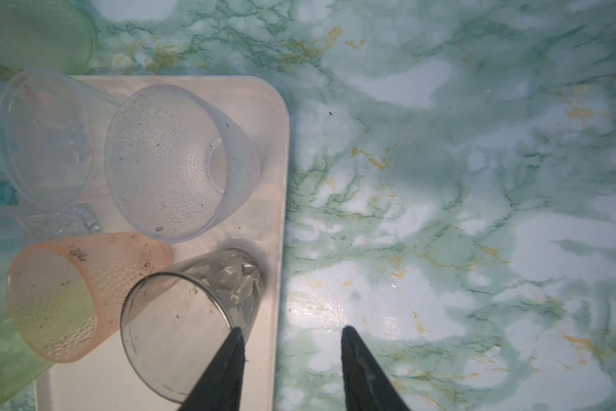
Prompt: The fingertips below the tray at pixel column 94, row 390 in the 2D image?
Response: no

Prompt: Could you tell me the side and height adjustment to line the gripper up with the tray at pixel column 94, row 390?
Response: left: 21.1cm, down: 20.0cm

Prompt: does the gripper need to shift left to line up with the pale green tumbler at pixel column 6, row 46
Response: yes

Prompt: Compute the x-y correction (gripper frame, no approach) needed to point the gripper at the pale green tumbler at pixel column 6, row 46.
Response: left: 19.4cm, up: 10.2cm

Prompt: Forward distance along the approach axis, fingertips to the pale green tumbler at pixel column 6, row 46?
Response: 13.4cm

